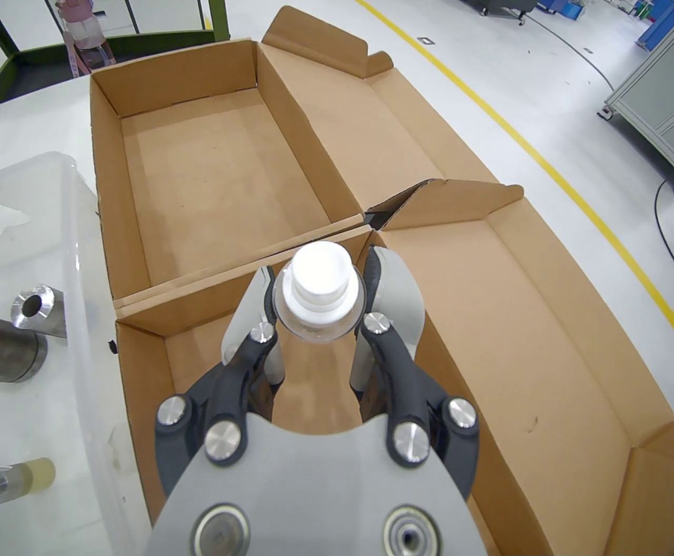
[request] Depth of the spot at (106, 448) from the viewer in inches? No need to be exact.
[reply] 5 inches
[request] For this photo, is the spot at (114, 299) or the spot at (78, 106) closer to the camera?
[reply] The spot at (114, 299)
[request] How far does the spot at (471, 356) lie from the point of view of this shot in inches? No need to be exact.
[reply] 8 inches
